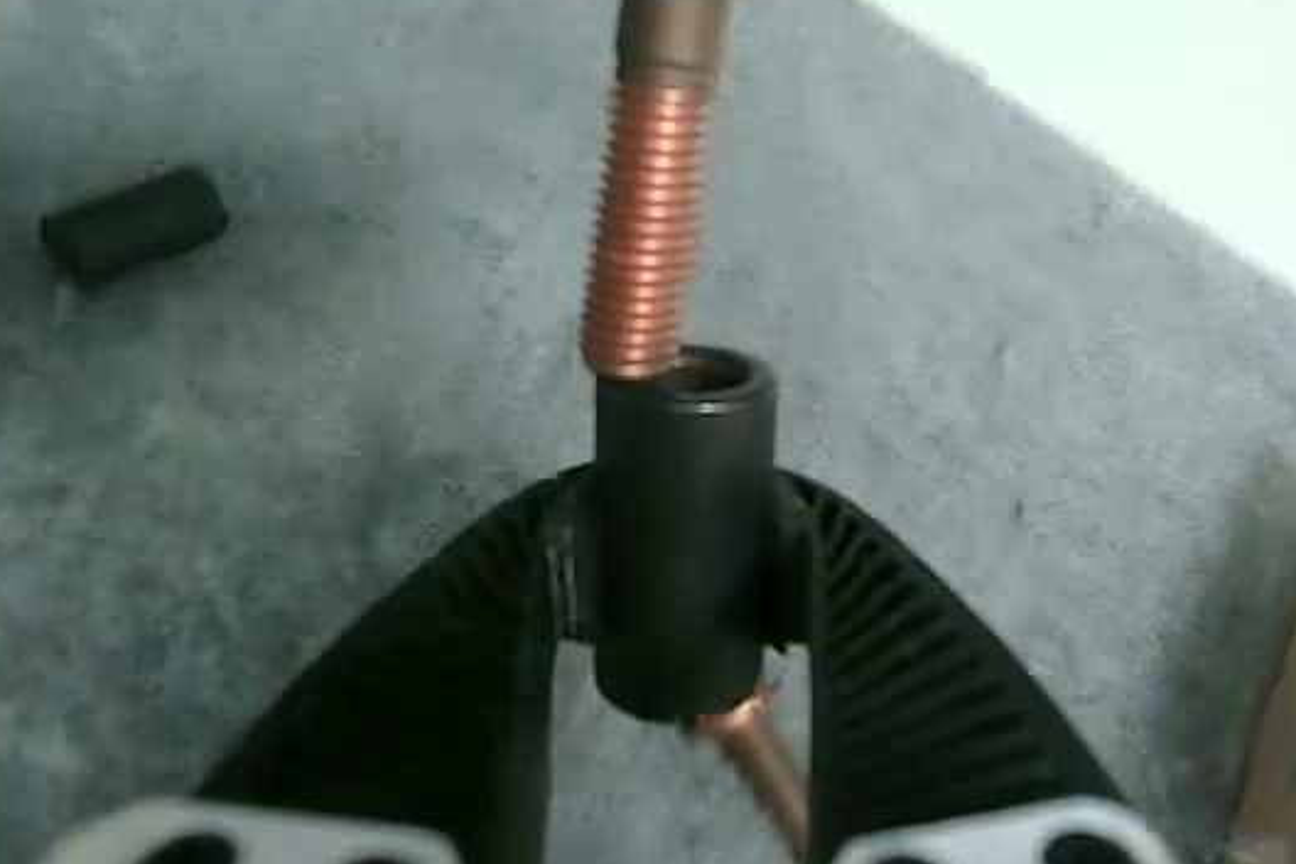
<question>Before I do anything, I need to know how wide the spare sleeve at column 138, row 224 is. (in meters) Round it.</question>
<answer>0.02 metres</answer>
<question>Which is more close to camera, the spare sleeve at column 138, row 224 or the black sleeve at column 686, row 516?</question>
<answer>the black sleeve</answer>
